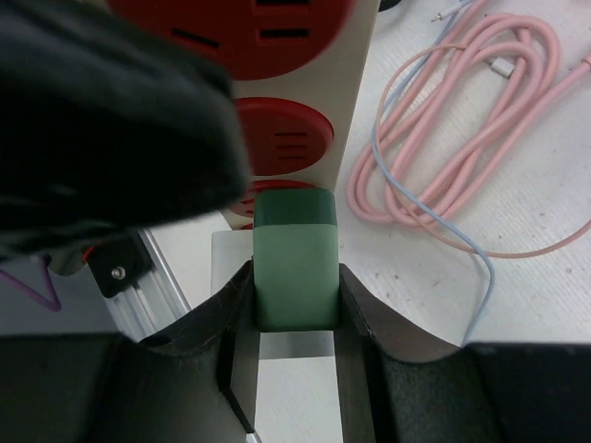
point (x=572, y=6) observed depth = 0.254 metres.
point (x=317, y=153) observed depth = 0.101 metres.
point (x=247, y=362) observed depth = 0.106 metres.
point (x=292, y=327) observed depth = 0.115 metres.
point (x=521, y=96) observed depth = 0.248 metres.
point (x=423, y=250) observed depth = 0.291 metres.
